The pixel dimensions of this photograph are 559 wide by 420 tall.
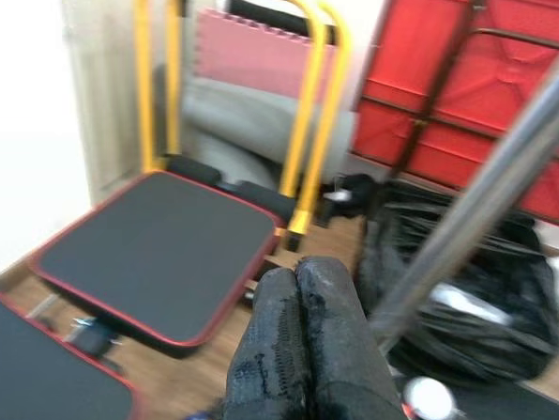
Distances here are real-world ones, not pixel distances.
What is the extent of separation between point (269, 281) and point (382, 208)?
1.014m

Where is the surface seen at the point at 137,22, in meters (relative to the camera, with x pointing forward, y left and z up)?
(1.057, 0.399, 0.528)

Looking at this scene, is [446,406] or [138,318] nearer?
[138,318]

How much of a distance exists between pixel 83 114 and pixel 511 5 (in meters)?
1.203

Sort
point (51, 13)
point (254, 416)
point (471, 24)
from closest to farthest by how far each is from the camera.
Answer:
point (254, 416) < point (51, 13) < point (471, 24)

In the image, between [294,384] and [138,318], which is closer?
[294,384]

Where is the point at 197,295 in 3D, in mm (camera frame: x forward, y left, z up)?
(523, 113, -119)

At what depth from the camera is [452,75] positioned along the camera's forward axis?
3.878ft

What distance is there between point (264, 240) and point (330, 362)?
22.00 inches

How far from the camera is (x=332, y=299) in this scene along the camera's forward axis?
7.9cm

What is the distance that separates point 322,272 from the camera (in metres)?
0.088

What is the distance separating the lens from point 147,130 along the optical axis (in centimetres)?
125.4

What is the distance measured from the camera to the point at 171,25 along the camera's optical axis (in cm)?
109.3

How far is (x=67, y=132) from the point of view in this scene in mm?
999

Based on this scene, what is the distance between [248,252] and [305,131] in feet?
2.160

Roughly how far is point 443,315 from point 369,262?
21.1 cm

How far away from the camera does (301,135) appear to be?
3.836 feet

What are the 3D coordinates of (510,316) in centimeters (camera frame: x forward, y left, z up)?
(98.2, -60.4, -27.7)

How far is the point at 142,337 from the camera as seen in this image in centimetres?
47.7

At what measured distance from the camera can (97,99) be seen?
1.115m

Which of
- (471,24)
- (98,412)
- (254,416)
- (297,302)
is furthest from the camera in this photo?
(471,24)

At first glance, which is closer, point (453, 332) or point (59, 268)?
point (59, 268)

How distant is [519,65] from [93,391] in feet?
4.256
